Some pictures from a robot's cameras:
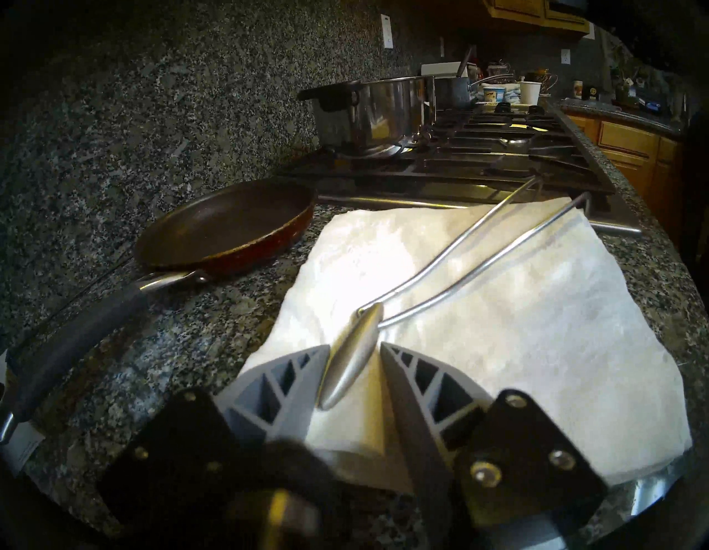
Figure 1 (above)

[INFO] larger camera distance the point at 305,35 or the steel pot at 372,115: The point at 305,35.
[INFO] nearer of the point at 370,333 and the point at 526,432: The point at 526,432.
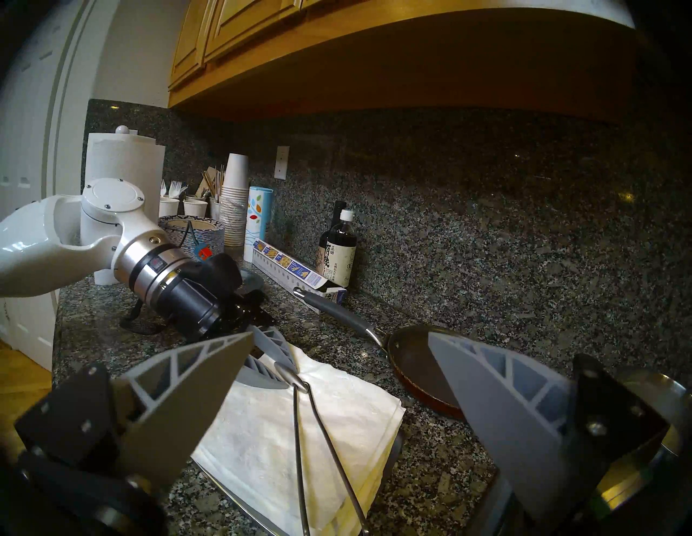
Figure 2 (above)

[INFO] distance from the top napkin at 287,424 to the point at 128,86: 48.8 inches.
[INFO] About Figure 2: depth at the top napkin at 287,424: 9.0 inches.
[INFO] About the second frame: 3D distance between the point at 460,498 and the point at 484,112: 23.1 inches.
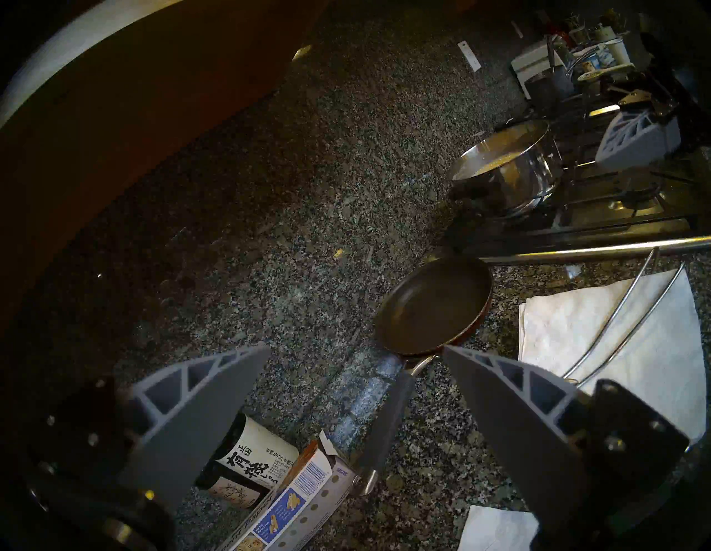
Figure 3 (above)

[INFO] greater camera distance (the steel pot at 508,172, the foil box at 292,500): The steel pot.
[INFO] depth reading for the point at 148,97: 8.3 inches.
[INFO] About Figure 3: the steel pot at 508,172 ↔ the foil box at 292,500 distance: 20.7 inches.
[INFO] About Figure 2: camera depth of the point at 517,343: 17.6 inches.
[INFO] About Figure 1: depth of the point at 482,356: 3.9 inches.
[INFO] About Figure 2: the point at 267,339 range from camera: 12.2 inches.
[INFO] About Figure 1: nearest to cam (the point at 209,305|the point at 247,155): The point at 209,305.
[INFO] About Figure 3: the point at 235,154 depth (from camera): 16.5 inches.
